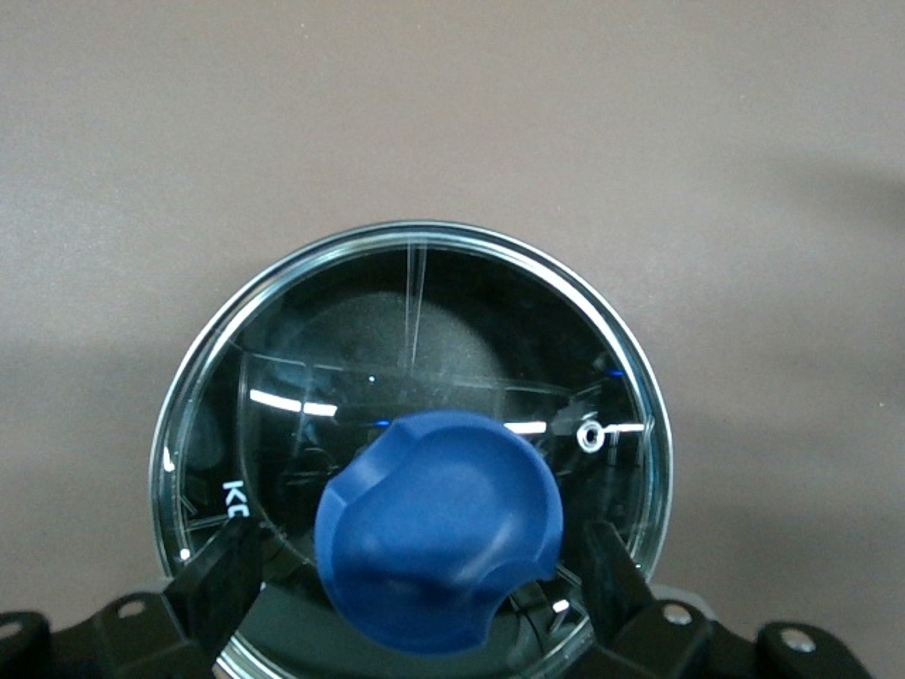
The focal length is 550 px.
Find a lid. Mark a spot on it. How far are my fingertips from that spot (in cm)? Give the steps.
Where the fingertips would meet: at (422, 552), depth: about 16.4 cm
Lid: at (382, 324), depth: about 23.2 cm
Ahead = object depth - fingertip depth = 23.2 - 16.4 = 6.8 cm
Right of the fingertips: about -2.1 cm
Down from the fingertips: about -7.1 cm
Total distance = sqrt(ahead^2 + right^2 + down^2) = sqrt(6.8^2 + (-2.1)^2 + (-7.1)^2) = 10.1 cm
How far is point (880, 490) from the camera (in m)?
0.308
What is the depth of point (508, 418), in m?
0.238
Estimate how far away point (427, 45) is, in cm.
26.9
